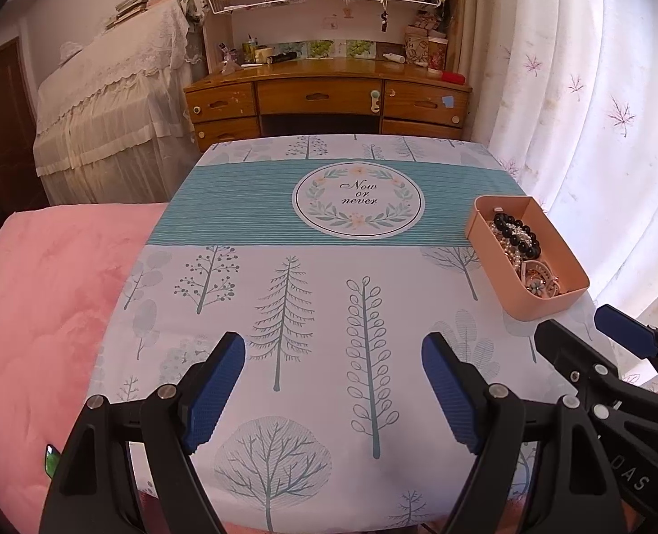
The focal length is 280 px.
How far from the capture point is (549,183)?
1.673 feet

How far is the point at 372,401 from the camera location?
22.4cm

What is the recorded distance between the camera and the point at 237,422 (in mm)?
212

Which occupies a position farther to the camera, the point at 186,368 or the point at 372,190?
the point at 372,190

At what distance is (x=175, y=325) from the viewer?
27.7 cm

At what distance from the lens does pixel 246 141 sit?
1.893 ft

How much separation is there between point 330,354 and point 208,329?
0.439 feet

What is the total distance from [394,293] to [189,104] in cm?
119.7

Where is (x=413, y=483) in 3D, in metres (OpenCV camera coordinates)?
(0.069, 0.182, 0.170)

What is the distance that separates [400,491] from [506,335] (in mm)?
194

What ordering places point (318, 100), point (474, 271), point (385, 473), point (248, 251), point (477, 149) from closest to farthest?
1. point (385, 473)
2. point (474, 271)
3. point (248, 251)
4. point (477, 149)
5. point (318, 100)

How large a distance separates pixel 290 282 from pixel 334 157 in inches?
11.78

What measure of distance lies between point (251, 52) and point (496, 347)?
1.60 metres

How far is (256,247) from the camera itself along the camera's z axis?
35.1 centimetres

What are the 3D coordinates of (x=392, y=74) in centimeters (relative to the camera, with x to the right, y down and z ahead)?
(23.9, -73.1, 84.4)

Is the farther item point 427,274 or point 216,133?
point 216,133

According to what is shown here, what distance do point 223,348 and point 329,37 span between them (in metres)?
1.62

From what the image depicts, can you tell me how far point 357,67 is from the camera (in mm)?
929

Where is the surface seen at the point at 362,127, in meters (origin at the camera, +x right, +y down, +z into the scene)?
(0.134, -0.559, 1.005)

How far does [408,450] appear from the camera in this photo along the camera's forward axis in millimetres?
191

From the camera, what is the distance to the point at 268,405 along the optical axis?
0.22m

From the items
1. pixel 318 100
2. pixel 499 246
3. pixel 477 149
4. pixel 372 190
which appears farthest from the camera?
pixel 318 100
